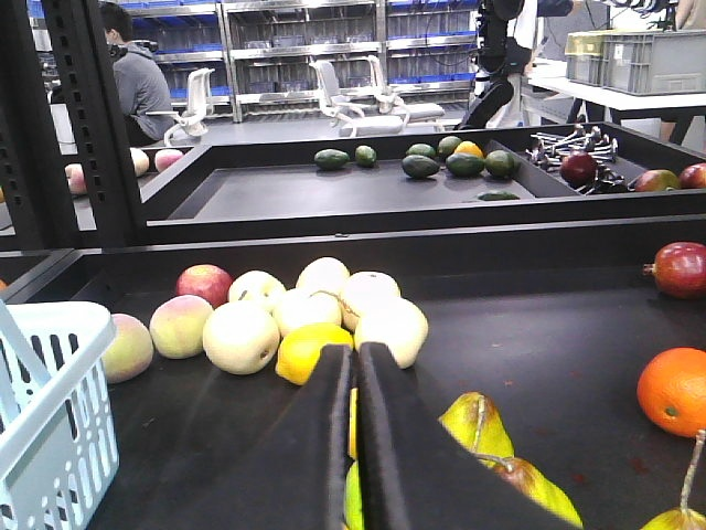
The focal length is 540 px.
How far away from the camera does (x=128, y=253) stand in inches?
33.05

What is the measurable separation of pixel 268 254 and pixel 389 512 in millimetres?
784

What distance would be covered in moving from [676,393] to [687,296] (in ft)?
0.963

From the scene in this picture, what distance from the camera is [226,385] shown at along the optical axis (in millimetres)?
617

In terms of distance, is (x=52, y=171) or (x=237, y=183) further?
(x=237, y=183)

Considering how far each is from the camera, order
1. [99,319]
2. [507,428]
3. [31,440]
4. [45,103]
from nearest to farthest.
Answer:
[31,440]
[99,319]
[507,428]
[45,103]

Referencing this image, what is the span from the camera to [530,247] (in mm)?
836

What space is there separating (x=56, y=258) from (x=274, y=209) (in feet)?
1.572

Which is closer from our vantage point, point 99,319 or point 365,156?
point 99,319

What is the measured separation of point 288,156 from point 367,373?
5.082 ft

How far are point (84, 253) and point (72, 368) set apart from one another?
0.517m

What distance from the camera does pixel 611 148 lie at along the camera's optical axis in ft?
4.669

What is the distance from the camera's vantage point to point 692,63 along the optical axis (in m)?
1.920

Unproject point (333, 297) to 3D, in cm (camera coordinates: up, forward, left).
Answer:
(-6.0, 67.1, 2.1)

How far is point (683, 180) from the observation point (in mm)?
1059

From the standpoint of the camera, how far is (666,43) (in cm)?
189.1

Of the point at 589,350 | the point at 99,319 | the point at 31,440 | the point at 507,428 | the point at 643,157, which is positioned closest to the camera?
the point at 31,440

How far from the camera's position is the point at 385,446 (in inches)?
3.09

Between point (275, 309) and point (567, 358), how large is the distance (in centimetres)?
34.5

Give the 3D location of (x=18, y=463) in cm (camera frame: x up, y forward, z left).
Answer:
(-13.2, 33.8, 20.4)

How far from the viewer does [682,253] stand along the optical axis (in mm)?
713

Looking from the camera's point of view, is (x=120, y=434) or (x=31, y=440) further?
(x=120, y=434)

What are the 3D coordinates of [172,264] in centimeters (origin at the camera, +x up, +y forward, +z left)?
(-2.4, 84.6, 27.4)
